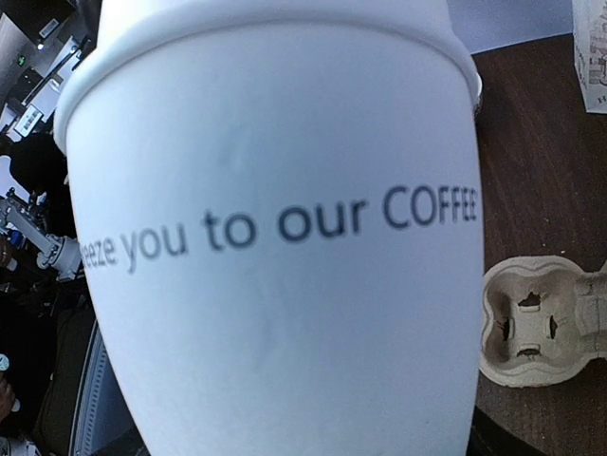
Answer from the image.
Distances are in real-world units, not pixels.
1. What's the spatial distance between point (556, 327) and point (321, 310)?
I get 28 cm.
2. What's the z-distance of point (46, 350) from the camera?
About 64 cm from the camera.
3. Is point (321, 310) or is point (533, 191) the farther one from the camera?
I think point (533, 191).
